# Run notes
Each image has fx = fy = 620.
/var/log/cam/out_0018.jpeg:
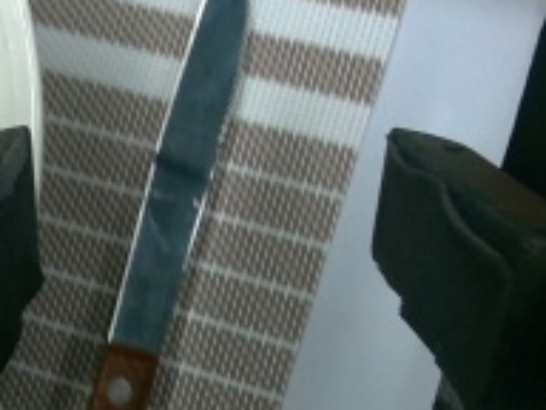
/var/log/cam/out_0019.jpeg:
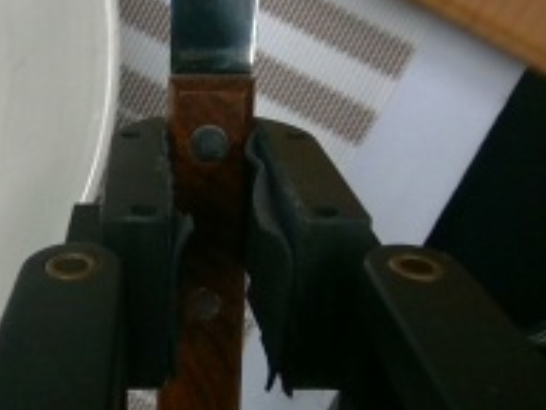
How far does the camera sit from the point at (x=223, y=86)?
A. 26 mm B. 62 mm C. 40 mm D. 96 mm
D
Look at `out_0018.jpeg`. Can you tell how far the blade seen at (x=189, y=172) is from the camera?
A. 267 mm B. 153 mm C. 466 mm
B
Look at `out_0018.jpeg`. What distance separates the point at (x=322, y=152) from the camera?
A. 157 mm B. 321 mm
A
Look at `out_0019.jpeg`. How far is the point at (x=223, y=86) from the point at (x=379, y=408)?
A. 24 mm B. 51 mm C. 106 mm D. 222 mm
B
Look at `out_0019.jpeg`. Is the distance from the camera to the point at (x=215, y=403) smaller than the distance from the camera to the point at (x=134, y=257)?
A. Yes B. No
B
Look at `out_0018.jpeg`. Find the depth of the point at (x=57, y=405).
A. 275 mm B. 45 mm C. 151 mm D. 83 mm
C
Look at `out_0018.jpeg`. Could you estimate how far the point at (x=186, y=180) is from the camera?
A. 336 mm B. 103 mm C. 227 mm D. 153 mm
D
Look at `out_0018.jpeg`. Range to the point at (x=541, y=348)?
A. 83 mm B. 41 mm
A
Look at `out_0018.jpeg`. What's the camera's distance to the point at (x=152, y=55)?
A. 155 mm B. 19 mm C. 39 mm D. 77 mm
A
